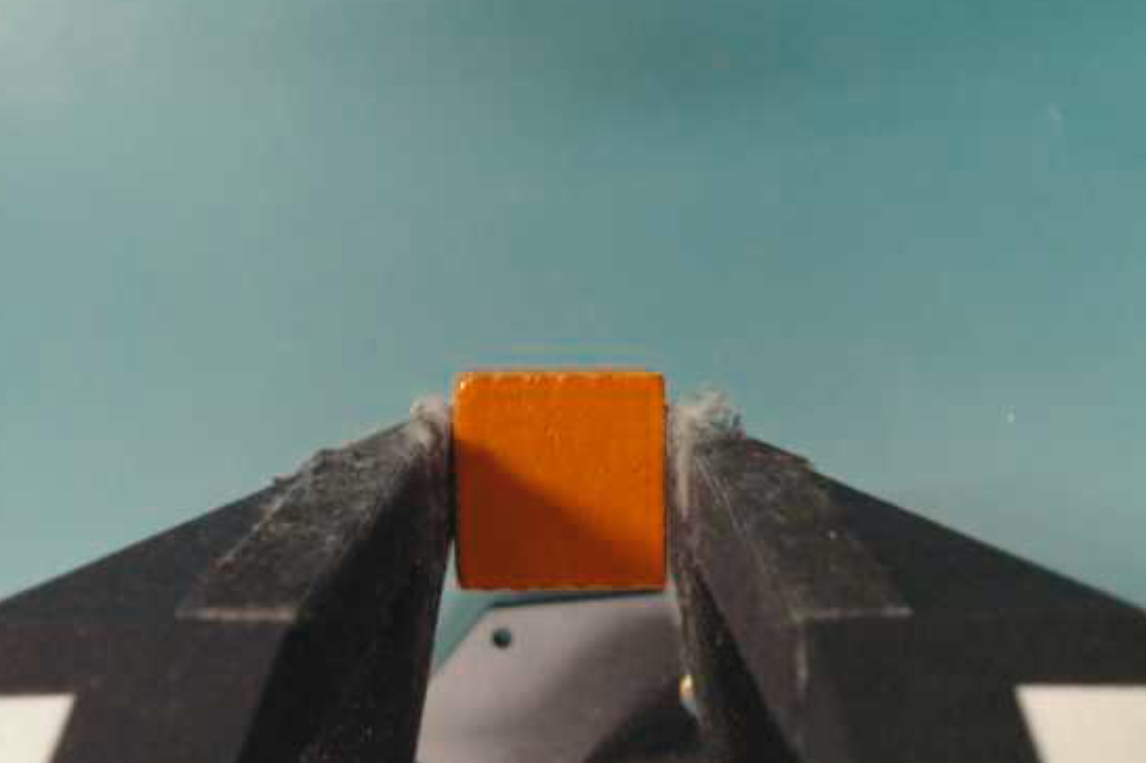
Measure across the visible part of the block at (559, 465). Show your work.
Actual size ≈ 2.5 cm
Endpoints: (559, 370), (559, 591)
Size in pixels = 591 − 370 = 221 px
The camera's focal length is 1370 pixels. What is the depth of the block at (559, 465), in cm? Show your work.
Depth = focal length × actual size ÷ size in pixels = 1370 × 2.5 ÷ 221 = 15.5 cm
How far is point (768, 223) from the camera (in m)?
0.32
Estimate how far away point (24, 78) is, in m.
0.34
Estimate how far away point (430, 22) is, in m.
0.33
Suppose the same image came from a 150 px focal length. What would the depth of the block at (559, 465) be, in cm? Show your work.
Depth = focal length × actual size ÷ size in pixels = 150 × 2.5 ÷ 221 = 1.7 cm
